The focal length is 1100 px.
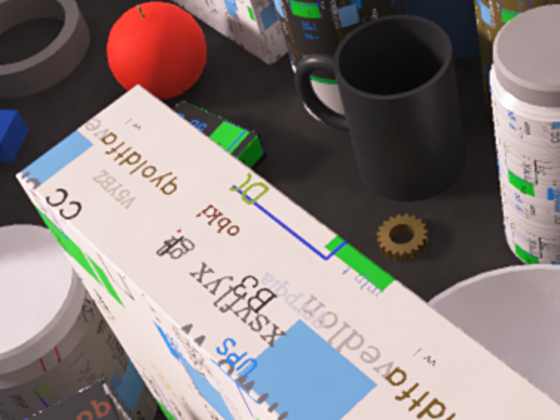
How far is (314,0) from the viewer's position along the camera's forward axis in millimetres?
636

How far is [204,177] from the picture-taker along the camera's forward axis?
33.9 cm

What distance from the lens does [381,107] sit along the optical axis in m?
0.607

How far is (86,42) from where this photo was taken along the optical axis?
0.825 meters

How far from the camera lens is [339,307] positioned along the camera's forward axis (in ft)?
0.981

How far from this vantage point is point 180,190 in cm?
33.8

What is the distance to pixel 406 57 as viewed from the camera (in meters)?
0.663

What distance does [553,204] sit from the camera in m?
0.561

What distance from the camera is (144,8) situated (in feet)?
2.438
